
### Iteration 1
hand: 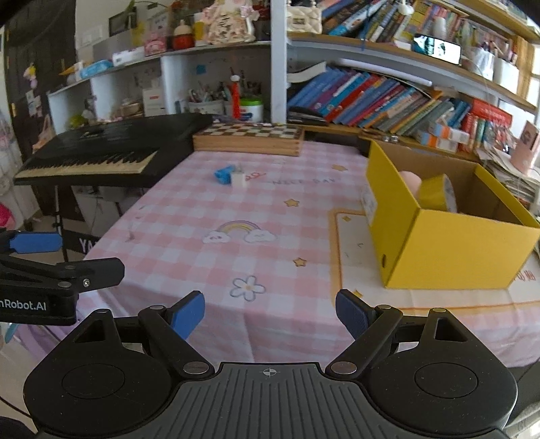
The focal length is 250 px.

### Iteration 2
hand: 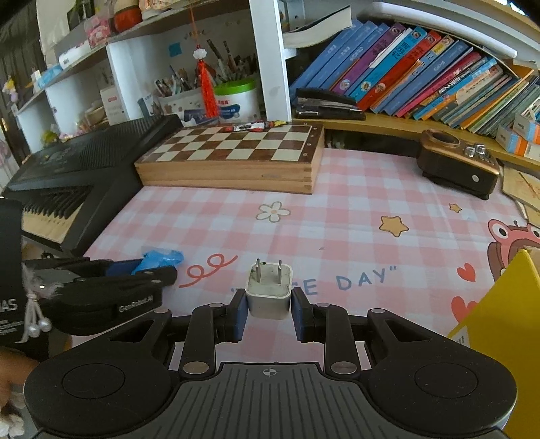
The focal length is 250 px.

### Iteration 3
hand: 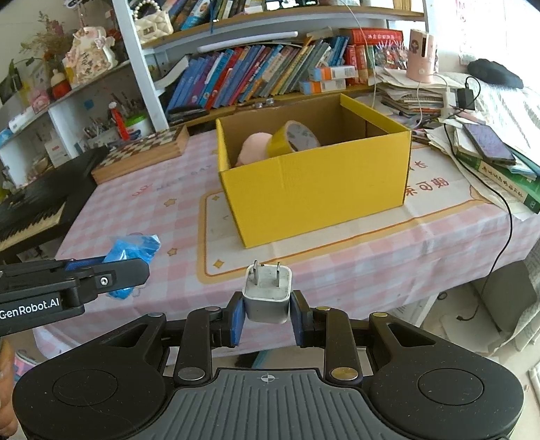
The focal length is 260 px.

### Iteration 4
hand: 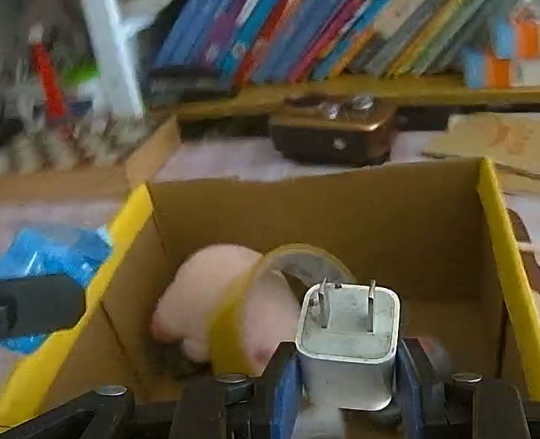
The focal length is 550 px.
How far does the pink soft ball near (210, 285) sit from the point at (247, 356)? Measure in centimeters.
6.9
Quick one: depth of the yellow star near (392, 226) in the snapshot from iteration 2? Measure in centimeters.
26.0
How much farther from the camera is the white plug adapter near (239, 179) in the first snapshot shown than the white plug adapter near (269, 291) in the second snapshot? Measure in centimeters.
34.4
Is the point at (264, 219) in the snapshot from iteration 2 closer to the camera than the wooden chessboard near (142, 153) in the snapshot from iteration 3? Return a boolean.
True
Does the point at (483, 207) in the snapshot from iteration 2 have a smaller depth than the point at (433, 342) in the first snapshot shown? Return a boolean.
False
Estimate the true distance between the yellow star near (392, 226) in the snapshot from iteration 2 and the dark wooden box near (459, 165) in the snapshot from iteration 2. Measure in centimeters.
15.1
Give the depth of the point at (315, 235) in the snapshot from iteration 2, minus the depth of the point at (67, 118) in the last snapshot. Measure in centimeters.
-55.4
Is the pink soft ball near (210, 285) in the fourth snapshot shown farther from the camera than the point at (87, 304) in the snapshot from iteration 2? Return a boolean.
True
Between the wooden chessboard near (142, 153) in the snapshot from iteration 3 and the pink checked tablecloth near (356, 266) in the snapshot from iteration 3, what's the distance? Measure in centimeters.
59.3
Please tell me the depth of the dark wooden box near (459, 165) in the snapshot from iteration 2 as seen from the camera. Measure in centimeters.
26.9
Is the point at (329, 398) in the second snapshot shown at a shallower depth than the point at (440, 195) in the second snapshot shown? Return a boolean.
True
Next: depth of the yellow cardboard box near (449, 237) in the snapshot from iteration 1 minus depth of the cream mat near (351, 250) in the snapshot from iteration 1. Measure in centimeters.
-11.8
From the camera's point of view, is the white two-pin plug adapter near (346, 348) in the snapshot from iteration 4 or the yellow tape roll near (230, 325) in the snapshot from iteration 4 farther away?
yellow tape roll
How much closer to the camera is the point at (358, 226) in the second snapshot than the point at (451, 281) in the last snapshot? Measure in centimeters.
10.9
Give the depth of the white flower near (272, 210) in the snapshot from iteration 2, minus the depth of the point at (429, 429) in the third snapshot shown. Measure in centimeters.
26.9
